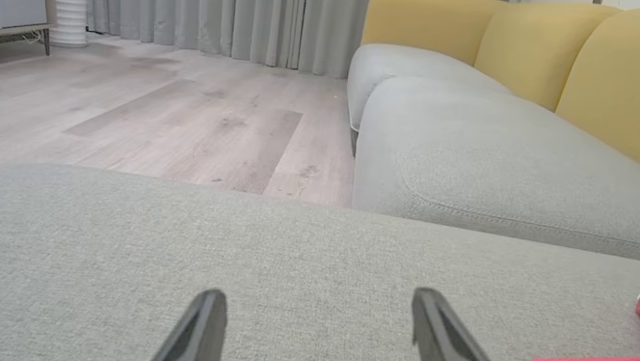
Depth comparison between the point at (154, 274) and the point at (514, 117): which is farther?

The point at (514, 117).

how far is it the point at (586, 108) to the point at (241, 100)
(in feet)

Roughly 5.2 ft.

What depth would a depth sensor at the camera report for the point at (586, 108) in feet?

Roughly 4.6 ft.

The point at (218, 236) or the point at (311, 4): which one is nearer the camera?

The point at (218, 236).

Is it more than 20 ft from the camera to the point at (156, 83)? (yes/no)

No.

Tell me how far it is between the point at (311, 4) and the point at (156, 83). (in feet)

Roughly 5.0 ft.

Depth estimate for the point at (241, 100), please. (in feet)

Roughly 8.1 ft.

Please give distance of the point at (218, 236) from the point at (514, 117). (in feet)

Roughly 3.0 ft.

